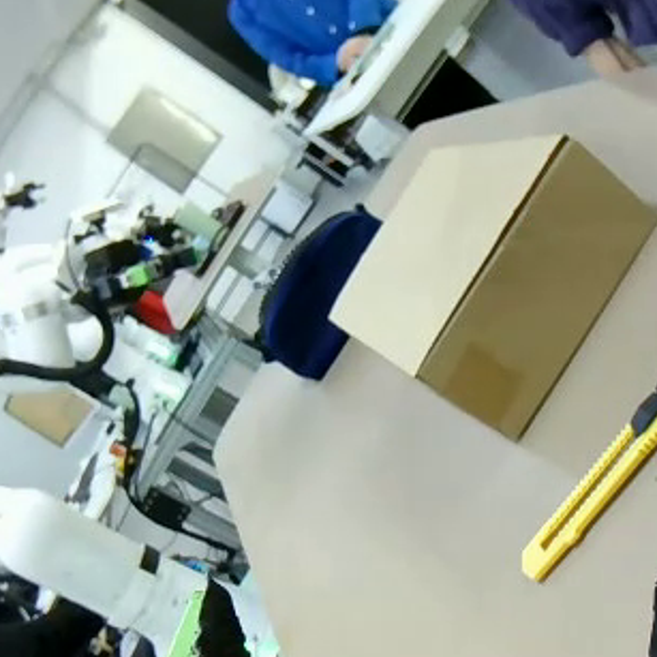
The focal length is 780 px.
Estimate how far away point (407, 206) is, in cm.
67.6
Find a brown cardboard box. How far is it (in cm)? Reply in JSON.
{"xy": [486, 277], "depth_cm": 48.3}
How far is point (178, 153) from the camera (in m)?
5.66
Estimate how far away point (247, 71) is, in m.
5.79
